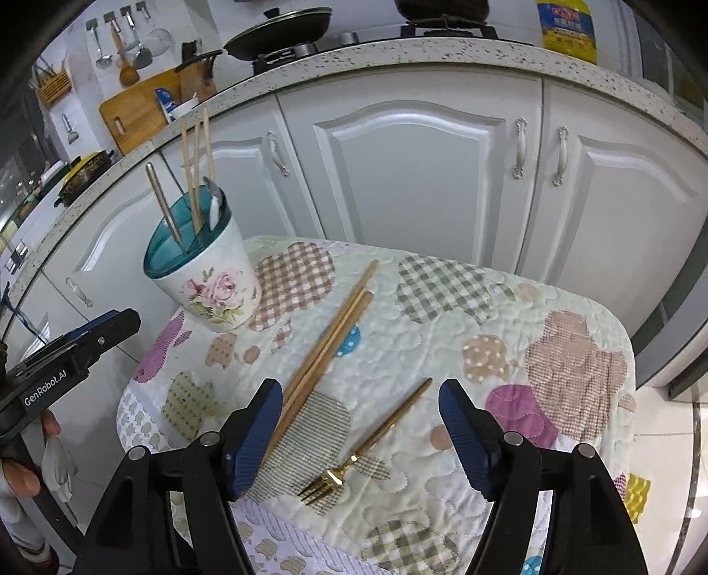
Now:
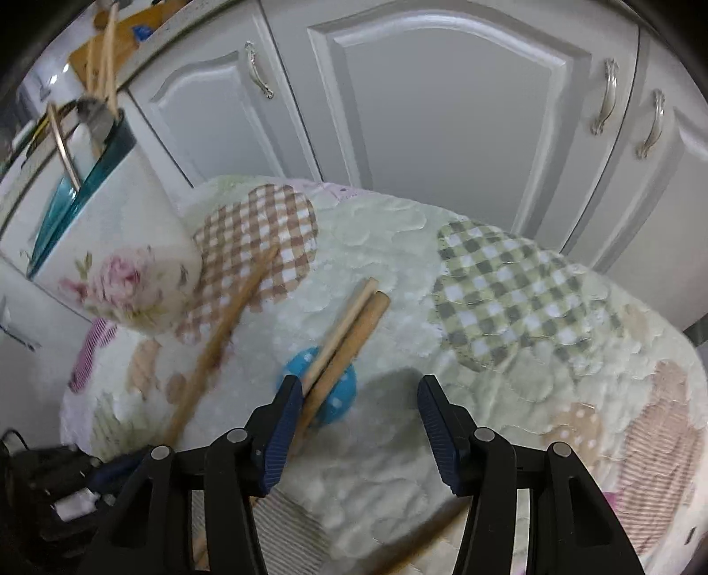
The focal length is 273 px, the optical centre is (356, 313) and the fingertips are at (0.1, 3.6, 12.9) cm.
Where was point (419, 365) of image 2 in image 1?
[390, 323]
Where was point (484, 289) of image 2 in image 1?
[423, 286]
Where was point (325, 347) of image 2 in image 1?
[342, 319]
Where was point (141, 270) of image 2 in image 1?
[236, 283]
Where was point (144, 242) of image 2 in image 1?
[239, 268]
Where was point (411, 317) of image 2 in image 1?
[385, 303]
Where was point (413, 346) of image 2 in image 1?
[387, 315]
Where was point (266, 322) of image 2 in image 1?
[311, 313]
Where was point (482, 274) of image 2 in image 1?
[422, 280]
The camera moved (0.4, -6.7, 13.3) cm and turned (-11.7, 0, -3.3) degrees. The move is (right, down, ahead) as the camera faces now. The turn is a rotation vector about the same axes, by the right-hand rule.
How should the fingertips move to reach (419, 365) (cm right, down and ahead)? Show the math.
Match in image 1: (390, 323)
Lens distortion: small
With the camera's turn undone = (390, 323) rotated by (11.7, 0, 3.3) degrees = (391, 269)
Shift in y = 269 - 365 = -96 px
Pixels from centre = 269 - 313 = -44 px
Depth = (focal length · move down - pixels from centre · move ahead) / shift = (273 · (-6.7) - (-44) · 13.3) / (-96) = (-1829.1 - (-585.2)) / (-96) = -1243.9 / (-96) = 13.0 cm
Right of the camera = (x - centre x) · depth / focal length = (419 - 356) · 13.0 / 273 = 3.0 cm
Down from the camera = (y - centre y) · depth / focal length = (365 - 313) · 13.0 / 273 = 2.5 cm
From the fingertips = (right, down, depth) - fingertips = (3.0, 2.5, 13.0) - (0.1, 3.6, 12.9) = (2.9, -1.1, 0.1) cm
Would the fingertips close on that exact spot? maybe
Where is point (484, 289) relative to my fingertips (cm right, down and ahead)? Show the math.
Match in image 1: (423, 286)
Lens distortion: small
With the camera's turn undone = (423, 286) rotated by (11.7, 0, 3.3) degrees = (429, 232)
Shift in y = 232 - 289 = -57 px
Pixels from centre = 232 - 313 = -81 px
Depth = (focal length · move down - pixels from centre · move ahead) / shift = (273 · (-6.7) - (-81) · 13.3) / (-57) = (-1829.1 - (-1077.3)) / (-57) = -751.8 / (-57) = 13.2 cm
Right of the camera ≈ 6.7 cm
Down from the camera ≈ -1.3 cm
From the fingertips = (right, down, depth) - fingertips = (6.7, -1.3, 13.2) - (0.1, 3.6, 12.9) = (6.6, -4.9, 0.3) cm
Would the fingertips close on that exact spot? no
